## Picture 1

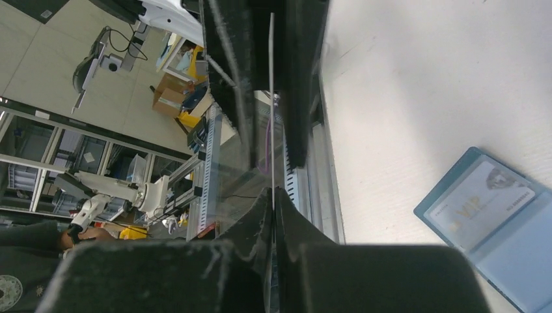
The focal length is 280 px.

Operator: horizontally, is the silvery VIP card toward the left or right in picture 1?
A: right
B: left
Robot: A: right
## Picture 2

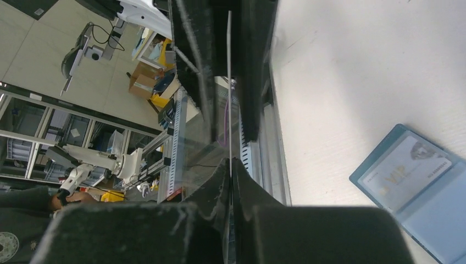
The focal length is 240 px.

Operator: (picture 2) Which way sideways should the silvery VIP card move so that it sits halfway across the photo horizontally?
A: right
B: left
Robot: B: left
